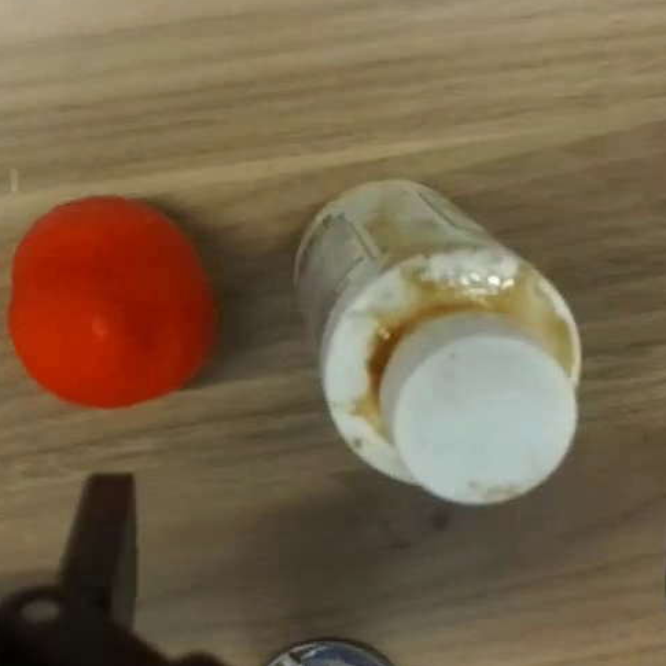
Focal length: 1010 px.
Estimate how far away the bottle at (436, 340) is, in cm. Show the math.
Physical size ≈ 4.1 cm
Edge pixels: (352, 448), (509, 249)
Size in the image = √((509 − 352)² + (448 − 249)²) = 253 px
Distance from the camera = focal length × physical size / size in the image = 1010 × 4.1 / 253 = 16.4 cm
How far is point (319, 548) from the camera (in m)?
0.262
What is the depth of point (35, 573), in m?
0.261
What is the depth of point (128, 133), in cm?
22.6
